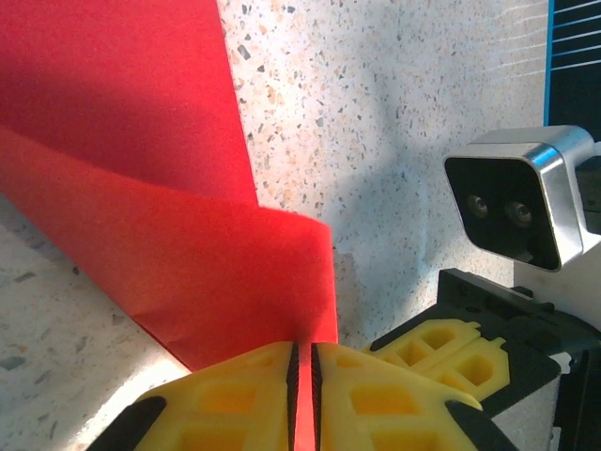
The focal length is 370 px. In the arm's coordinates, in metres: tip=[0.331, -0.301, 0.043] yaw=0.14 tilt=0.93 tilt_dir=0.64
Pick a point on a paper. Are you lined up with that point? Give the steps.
Paper: pixel (188, 216)
Going straight down, the gripper lands at: (305, 359)
Offset right in the picture ≈ -0.025 m
Offset up in the picture ≈ 0.037 m
Picture right, in the arm's axes = (cos(yaw), sin(yaw)) = (cos(0.14), sin(0.14)) = (0.990, 0.140)
Picture up, in the arm's axes = (-sin(yaw), cos(yaw)) = (-0.140, 0.990)
Move = offset right · picture right + offset up · picture up = -0.025 · (0.990, 0.140) + 0.037 · (-0.140, 0.990) = (-0.030, 0.033) m
New position = tip + move = (0.331, -0.301) + (-0.030, 0.033) = (0.301, -0.268) m
Length of the move = √((-0.030)² + 0.033²) = 0.045 m
Lined up (within 0.02 m)? 0.045 ≥ 0.02, so no
